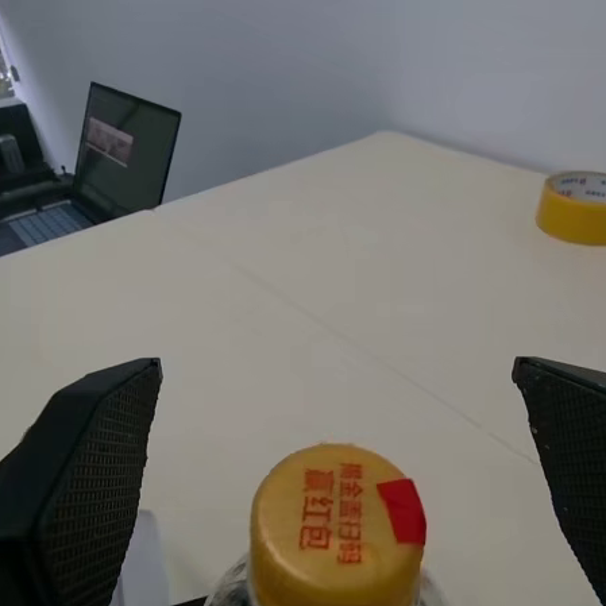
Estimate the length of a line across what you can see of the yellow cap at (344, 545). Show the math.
True span ≈ 2.9 cm
Opposite edges: (250, 545), (423, 545)
Span in the image = 423 − 250 = 173 px
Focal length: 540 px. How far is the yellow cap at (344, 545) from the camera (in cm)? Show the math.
Distance = focal length × true span ÷ span in the image = 540 × 2.9 ÷ 173 = 9.1 cm
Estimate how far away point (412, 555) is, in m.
0.088
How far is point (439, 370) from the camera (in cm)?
34.9
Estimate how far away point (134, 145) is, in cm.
89.3
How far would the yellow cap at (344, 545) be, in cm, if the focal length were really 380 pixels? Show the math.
Distance = focal length × true span ÷ span in the image = 380 × 2.9 ÷ 173 = 6.4 cm
